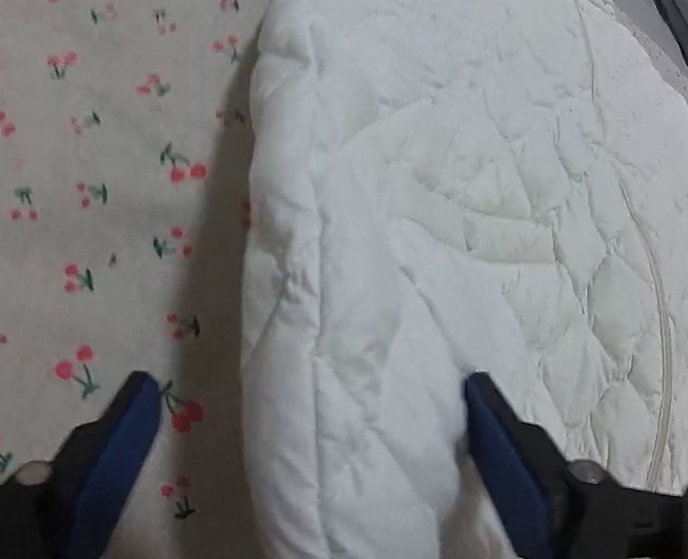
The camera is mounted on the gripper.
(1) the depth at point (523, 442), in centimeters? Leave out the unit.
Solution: 8.6
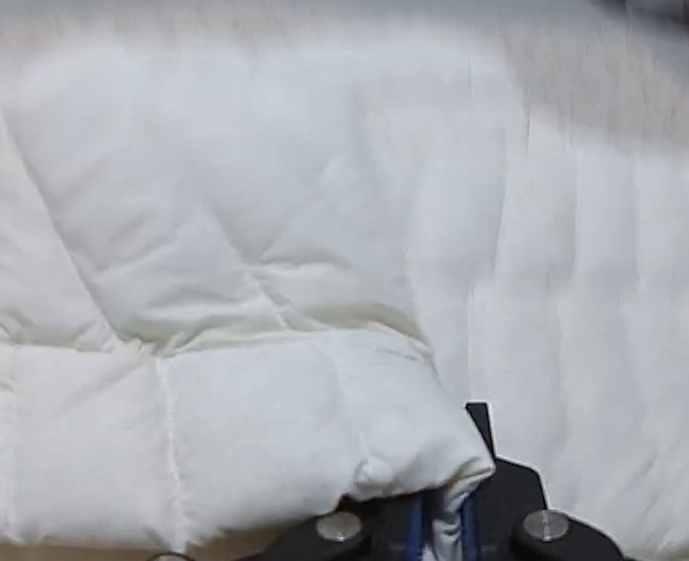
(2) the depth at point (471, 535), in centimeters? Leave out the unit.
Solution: 8.1
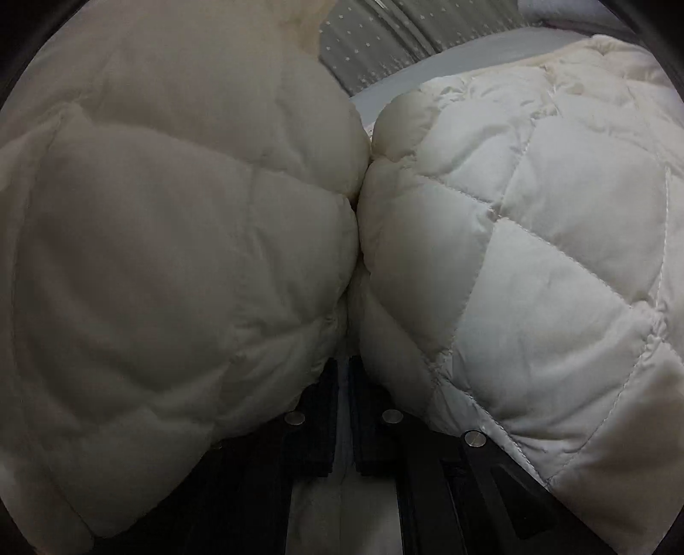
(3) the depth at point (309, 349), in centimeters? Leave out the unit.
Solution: 7.9
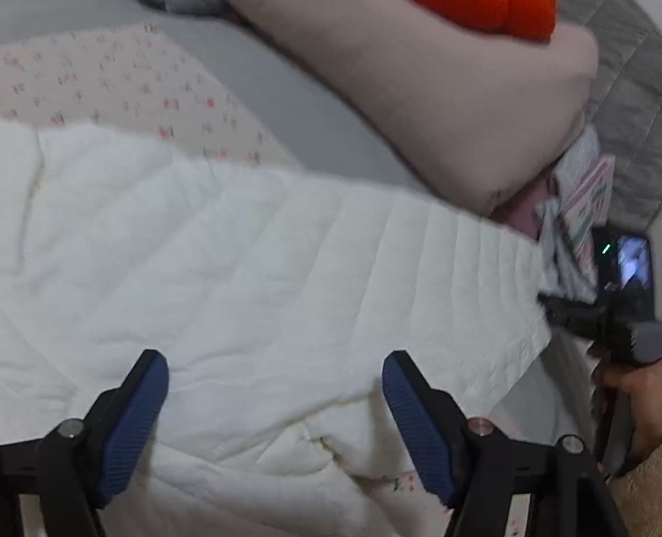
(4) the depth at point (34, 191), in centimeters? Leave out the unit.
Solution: 11.9
